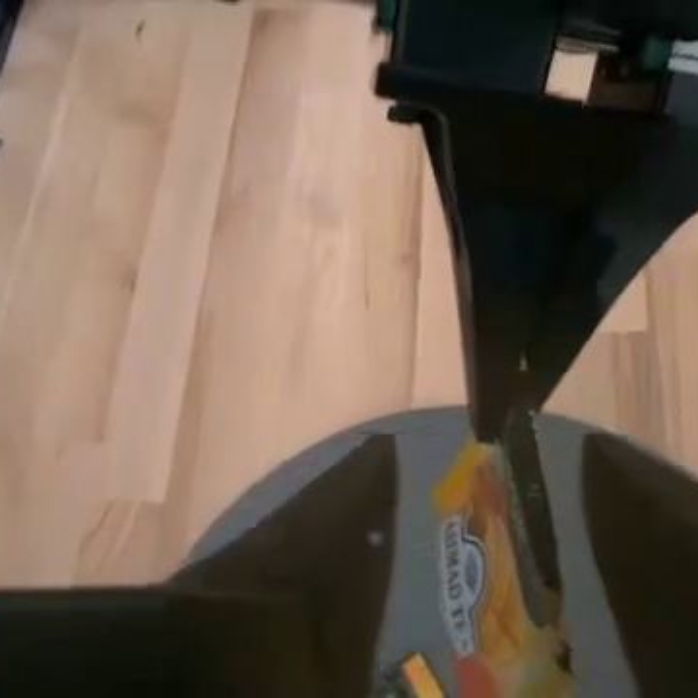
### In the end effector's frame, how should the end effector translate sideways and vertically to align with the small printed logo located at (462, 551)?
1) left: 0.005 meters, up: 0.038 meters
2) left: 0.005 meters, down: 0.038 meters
2) left: 0.005 meters, down: 0.038 meters

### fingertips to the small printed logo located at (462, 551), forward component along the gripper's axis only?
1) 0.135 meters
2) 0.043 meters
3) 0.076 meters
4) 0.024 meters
4) 0.024 meters

